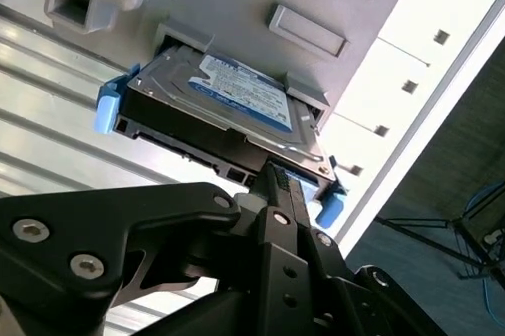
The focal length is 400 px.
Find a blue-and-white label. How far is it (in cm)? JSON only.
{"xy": [233, 84], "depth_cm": 22.8}
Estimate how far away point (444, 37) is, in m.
0.291
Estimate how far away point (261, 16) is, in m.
0.278
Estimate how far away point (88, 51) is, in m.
0.301
